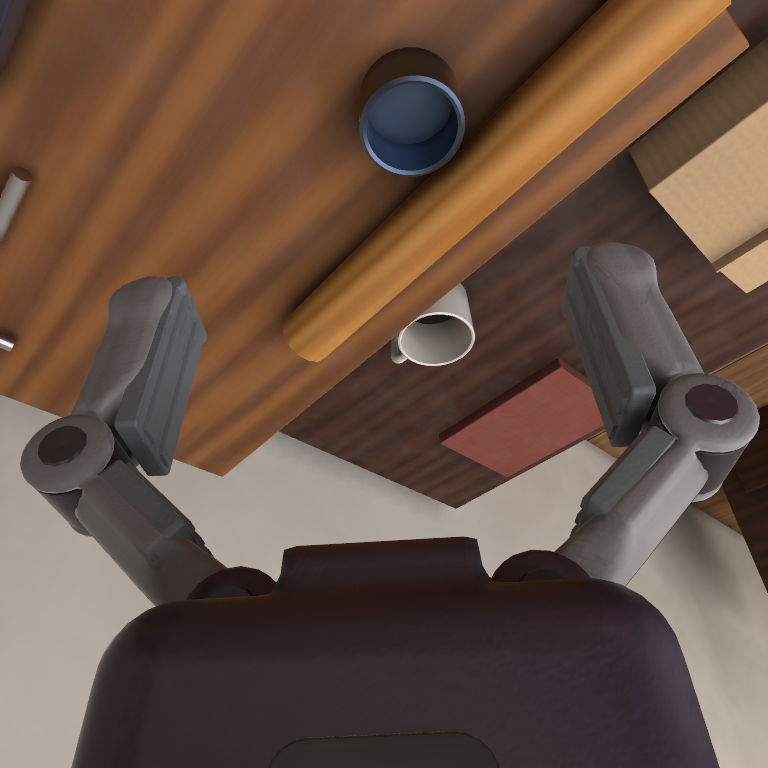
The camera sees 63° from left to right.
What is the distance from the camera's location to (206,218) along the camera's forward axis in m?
0.44

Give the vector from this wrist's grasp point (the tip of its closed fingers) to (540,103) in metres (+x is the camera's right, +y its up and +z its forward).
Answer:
(0.087, 0.137, 0.226)

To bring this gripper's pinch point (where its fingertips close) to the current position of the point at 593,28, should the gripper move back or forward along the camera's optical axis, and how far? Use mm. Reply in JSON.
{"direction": "forward", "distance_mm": 207}

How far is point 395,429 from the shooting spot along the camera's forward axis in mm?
1089

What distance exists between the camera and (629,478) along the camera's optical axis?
0.08m

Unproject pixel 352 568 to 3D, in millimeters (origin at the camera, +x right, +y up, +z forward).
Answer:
(-3, -19, 66)

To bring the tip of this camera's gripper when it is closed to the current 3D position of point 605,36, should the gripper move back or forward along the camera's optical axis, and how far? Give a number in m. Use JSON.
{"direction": "forward", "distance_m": 0.202}

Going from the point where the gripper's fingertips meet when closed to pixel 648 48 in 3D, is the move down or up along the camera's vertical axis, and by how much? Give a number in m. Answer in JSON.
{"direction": "up", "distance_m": 0.153}

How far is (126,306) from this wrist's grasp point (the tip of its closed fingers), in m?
0.04

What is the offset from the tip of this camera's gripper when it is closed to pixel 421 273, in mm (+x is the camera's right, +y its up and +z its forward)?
(27, 60, 322)

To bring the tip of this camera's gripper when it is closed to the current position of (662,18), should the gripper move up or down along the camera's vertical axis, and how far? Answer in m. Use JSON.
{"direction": "up", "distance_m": 0.162}

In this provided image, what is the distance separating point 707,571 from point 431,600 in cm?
245.6

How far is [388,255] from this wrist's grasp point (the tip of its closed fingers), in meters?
0.31

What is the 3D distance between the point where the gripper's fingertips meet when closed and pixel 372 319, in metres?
0.40

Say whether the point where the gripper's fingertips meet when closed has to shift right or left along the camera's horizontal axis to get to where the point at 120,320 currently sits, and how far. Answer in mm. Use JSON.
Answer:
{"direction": "left", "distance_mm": 44}

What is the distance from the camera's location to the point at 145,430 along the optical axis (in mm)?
95

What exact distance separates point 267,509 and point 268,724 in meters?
1.02

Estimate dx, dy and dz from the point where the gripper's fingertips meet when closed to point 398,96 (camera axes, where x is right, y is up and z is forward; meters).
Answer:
(0.010, 0.153, 0.252)

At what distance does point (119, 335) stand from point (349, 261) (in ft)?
1.14

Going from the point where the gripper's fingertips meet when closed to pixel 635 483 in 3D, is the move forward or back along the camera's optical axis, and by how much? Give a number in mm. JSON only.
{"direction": "back", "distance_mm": 39}
